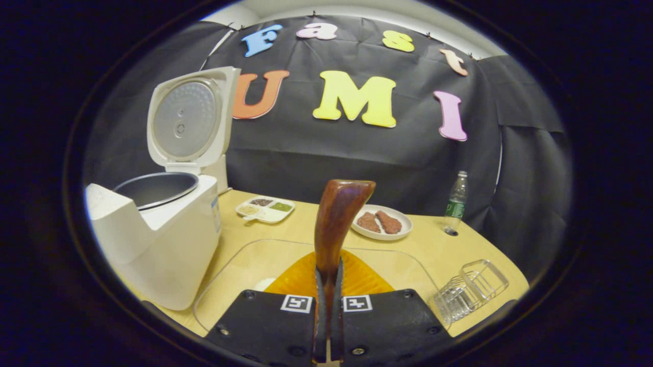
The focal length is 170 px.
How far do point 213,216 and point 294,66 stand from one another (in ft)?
2.581

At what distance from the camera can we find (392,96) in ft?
1.958

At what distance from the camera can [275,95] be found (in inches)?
23.47

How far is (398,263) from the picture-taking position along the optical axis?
28.7 cm

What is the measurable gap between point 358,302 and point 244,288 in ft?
0.715

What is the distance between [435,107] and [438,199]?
516mm

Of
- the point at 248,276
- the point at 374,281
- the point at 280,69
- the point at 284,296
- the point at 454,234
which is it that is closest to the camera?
the point at 284,296

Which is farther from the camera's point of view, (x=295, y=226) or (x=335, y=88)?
(x=335, y=88)

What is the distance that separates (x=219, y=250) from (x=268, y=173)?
1.521ft

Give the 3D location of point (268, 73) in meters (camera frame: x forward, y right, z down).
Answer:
(0.562, -0.288, -0.619)

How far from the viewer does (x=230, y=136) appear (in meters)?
0.625

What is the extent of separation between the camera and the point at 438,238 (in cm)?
38.8

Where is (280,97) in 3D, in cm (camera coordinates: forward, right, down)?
(60.0, -21.0, -44.7)

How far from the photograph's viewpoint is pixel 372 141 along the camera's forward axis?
0.636 meters

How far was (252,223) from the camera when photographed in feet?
1.284

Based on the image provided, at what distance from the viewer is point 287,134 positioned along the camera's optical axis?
634 millimetres

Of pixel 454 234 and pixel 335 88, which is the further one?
pixel 335 88

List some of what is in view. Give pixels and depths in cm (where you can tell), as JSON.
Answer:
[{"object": "clear bowl", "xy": [408, 265]}, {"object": "wooden spoon", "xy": [336, 219], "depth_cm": 9.3}, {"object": "divided tray", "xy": [265, 209], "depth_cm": 46.8}, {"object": "plate", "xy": [403, 230]}, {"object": "bottle", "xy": [456, 201], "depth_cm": 40.0}, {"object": "wire holder", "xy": [471, 287]}]
